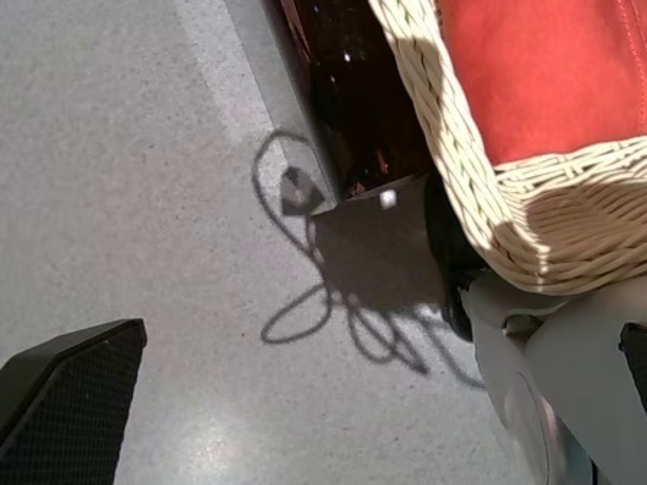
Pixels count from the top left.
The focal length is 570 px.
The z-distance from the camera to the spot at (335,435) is 639 millimetres.
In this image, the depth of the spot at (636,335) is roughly 102 millimetres.
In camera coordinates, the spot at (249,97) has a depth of 607 millimetres.
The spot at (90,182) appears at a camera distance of 637 millimetres.
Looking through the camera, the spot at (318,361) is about 630 millimetres away.
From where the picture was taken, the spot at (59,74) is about 628 millimetres away.
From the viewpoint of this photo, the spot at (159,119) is 621 millimetres away.
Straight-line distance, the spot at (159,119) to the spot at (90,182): 109 millimetres.
